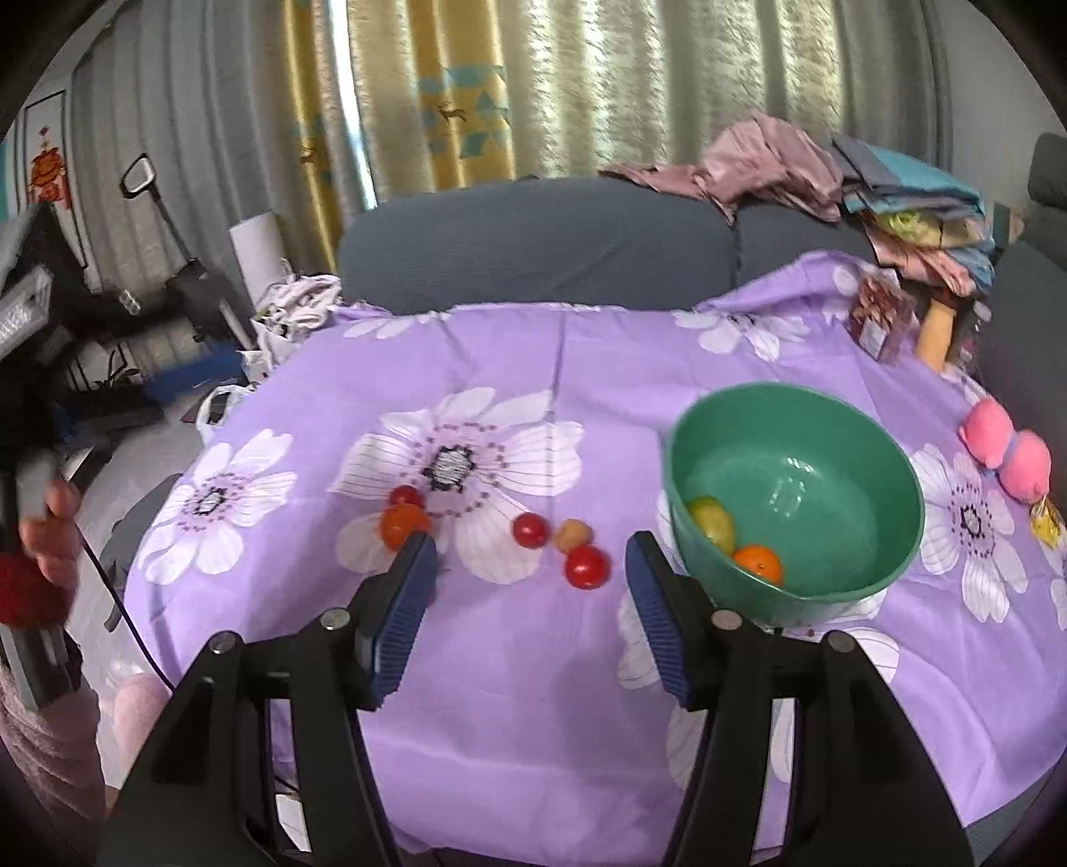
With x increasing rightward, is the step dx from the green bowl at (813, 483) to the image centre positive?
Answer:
No.
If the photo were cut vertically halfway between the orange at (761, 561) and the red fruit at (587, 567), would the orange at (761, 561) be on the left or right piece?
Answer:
Right.
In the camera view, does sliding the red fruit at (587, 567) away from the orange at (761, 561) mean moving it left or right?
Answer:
Left.
